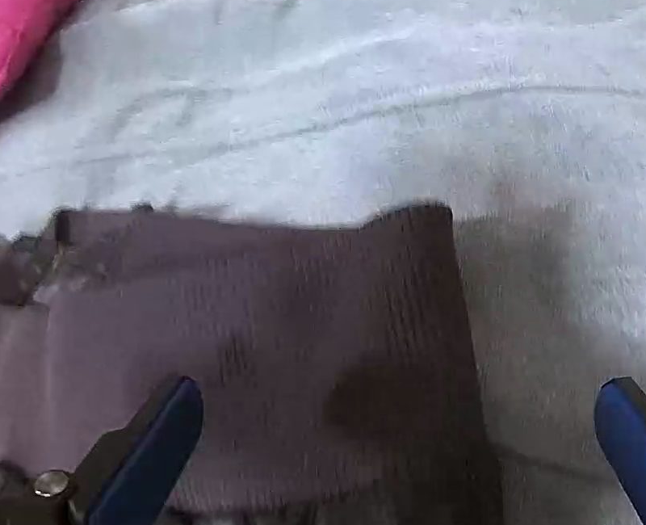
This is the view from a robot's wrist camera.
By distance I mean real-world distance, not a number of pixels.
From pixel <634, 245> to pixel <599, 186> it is 28 mm.
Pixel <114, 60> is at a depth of 309 mm.
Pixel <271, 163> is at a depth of 242 mm.
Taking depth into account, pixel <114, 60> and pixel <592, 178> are 310 mm apart.
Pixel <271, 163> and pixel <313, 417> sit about 142 mm from each other.
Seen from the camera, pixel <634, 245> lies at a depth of 139 mm.
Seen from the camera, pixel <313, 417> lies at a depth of 137 mm.
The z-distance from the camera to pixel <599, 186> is 155 mm.
